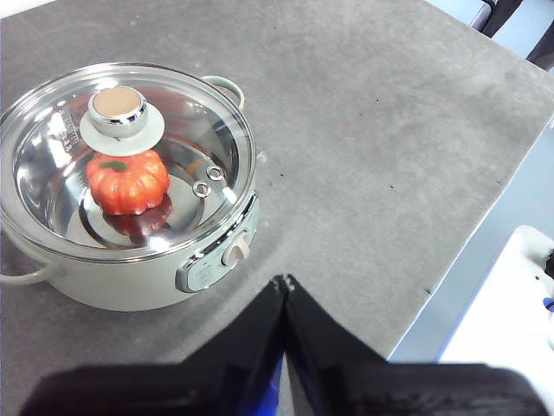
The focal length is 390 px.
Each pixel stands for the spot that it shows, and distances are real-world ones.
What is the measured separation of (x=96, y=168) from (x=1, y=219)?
0.089 meters

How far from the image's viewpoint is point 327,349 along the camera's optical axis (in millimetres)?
83

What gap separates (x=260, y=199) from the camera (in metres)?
0.535

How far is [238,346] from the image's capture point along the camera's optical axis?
0.278 ft

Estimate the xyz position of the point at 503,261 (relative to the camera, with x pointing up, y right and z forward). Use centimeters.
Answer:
(-7.2, 29.9, 53.7)

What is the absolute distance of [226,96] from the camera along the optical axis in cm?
44.5

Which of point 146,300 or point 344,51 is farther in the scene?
point 344,51

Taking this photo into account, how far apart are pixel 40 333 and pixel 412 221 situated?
468mm

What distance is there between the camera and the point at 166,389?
2.08 inches

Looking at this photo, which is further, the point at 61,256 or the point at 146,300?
the point at 146,300

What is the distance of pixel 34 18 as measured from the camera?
67.3 cm

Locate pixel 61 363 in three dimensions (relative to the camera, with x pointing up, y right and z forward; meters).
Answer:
(-0.156, -0.222, 0.397)

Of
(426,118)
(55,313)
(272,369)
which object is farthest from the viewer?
(426,118)

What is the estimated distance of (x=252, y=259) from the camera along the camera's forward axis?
1.594ft

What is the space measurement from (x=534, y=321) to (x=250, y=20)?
26.72 inches

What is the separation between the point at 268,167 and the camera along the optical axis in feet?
1.860

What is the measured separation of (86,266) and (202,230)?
0.098m

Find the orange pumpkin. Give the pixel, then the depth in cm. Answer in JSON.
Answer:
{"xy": [126, 182], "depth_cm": 38.6}

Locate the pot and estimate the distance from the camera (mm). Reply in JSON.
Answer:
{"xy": [130, 278], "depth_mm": 343}
